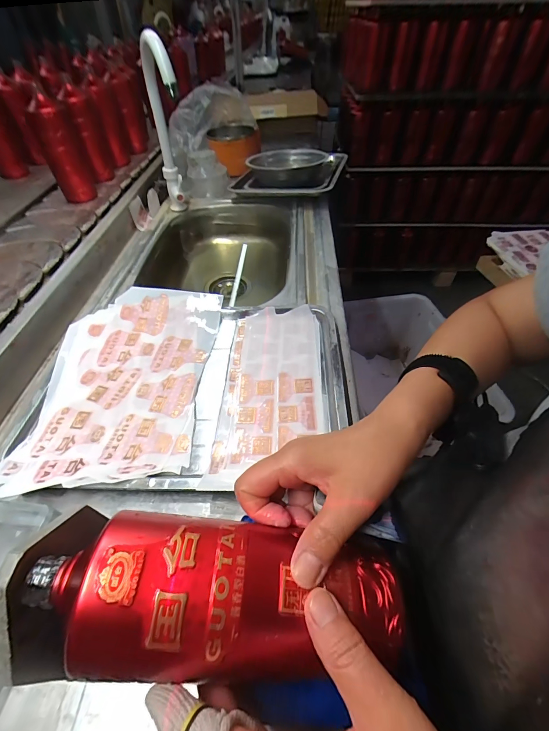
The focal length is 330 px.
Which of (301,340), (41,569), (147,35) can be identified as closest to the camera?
(41,569)

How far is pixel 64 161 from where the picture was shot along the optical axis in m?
0.763

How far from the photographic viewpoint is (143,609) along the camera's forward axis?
0.166m

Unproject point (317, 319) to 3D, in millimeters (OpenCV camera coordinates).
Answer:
(65, -71, 498)

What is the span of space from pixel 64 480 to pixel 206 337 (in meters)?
0.254

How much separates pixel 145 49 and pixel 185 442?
26.21 inches

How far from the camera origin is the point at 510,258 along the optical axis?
3.500ft

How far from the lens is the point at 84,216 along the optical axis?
751 mm

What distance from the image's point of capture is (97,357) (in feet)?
1.554

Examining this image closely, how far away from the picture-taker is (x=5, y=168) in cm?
95.1

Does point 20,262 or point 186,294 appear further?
point 20,262

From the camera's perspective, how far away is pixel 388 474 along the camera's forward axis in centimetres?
20.6

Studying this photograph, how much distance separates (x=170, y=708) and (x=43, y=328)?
21.11 inches

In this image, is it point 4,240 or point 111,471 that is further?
point 4,240

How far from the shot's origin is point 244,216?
0.863 m

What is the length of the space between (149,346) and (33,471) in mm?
210

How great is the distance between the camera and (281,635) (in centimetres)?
17.9

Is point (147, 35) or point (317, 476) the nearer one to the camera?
point (317, 476)

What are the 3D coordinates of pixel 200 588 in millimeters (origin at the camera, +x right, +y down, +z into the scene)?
(-39, 118, 172)

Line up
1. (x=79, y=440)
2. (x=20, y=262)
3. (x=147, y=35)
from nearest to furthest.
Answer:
1. (x=79, y=440)
2. (x=147, y=35)
3. (x=20, y=262)

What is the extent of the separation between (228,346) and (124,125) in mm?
1003

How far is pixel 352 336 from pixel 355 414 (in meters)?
0.992

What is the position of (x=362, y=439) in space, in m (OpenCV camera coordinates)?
(0.060, 0.050, 0.223)
